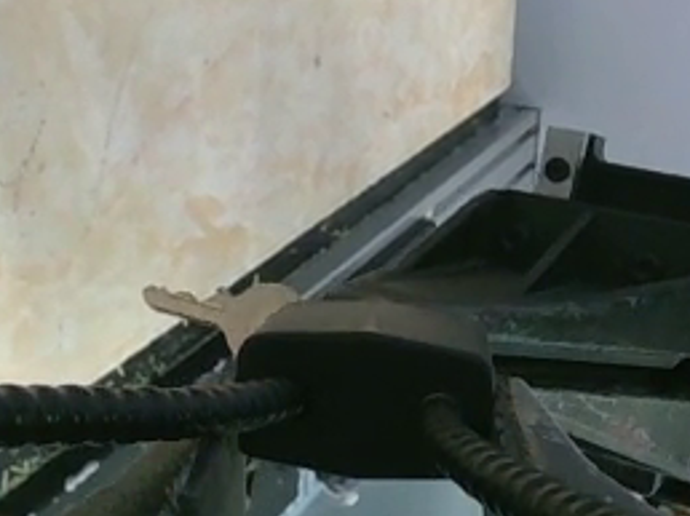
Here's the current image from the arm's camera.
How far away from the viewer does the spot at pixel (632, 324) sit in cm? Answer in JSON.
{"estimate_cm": 19.1}

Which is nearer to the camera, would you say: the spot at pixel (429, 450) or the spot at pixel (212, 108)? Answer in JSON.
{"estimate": "spot at pixel (429, 450)"}

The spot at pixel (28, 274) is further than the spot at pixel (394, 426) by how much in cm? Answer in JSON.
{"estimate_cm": 22.5}

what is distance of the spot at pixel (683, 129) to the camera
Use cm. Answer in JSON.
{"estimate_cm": 75.9}

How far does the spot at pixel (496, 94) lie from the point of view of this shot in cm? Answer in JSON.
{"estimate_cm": 75.3}

